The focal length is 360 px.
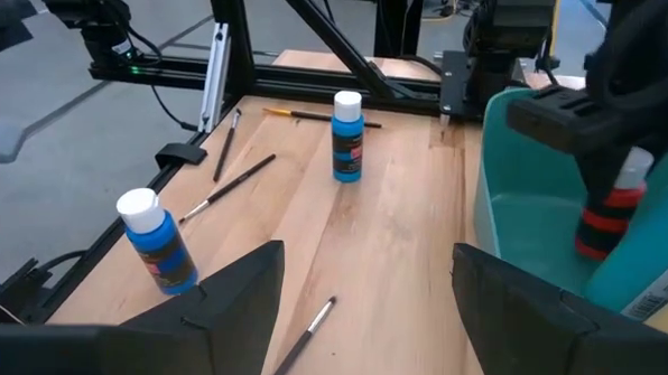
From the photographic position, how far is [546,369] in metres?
0.06

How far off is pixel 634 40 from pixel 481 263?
8.06 inches

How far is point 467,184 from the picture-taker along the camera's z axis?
412 mm

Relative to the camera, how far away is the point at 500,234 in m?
0.35

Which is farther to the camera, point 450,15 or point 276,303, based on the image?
point 450,15

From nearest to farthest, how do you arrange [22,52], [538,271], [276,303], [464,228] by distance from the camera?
[276,303] < [538,271] < [464,228] < [22,52]

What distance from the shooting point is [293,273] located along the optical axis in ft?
1.07

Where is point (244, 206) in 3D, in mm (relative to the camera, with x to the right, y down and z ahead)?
(-95, 21, 391)

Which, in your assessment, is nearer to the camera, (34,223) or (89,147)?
(34,223)

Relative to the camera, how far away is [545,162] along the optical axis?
362 millimetres

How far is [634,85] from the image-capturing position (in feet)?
0.72

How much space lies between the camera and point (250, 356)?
78 millimetres

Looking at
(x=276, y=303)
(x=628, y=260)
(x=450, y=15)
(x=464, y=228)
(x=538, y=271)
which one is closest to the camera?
(x=276, y=303)

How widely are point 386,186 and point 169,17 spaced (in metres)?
3.71

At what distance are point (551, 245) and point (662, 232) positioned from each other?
11.8 cm

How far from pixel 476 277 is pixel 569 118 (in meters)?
0.16

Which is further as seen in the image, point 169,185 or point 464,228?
point 169,185

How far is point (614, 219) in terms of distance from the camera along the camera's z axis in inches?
11.16

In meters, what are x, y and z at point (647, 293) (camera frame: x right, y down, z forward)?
(0.218, 0.074, 0.246)

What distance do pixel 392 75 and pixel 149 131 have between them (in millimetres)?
1782

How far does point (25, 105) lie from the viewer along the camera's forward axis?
223.5 cm

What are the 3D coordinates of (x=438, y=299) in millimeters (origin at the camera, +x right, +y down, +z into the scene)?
(89, 95, 304)

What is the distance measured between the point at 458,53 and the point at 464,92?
0.476 feet
